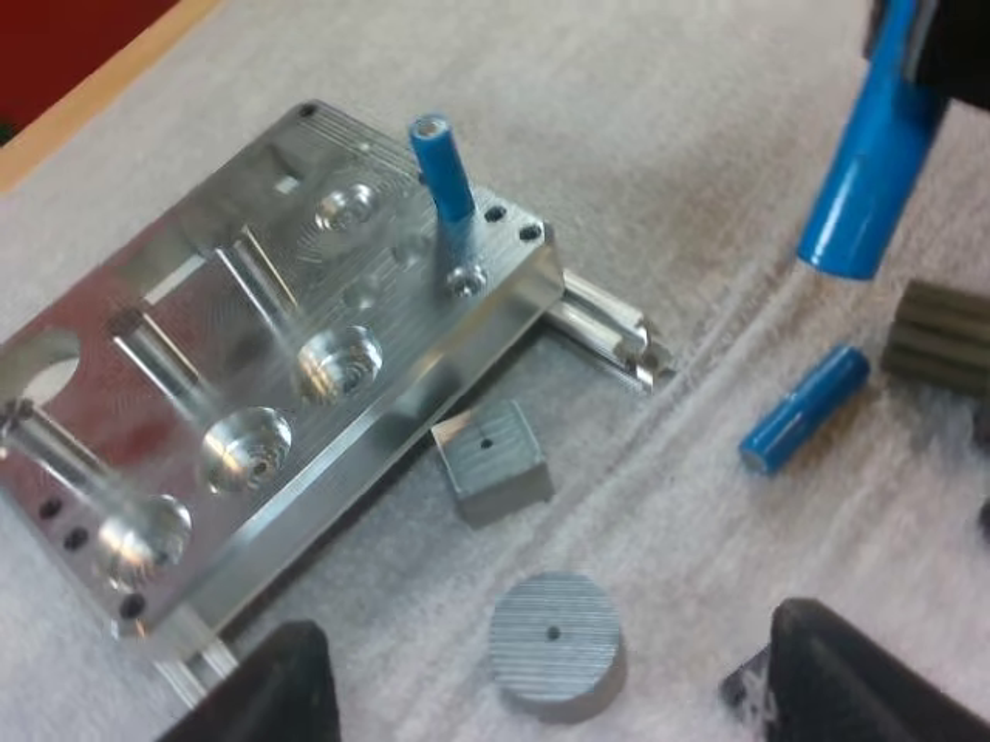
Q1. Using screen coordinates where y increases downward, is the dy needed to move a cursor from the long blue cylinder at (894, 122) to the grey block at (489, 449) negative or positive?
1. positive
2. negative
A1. 1

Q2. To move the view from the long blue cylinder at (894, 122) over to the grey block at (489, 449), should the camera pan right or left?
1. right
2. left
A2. 2

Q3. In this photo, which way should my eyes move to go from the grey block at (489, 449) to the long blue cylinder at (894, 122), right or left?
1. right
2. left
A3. 1

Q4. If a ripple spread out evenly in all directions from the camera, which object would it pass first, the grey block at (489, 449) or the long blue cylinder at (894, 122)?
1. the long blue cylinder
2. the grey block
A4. 1

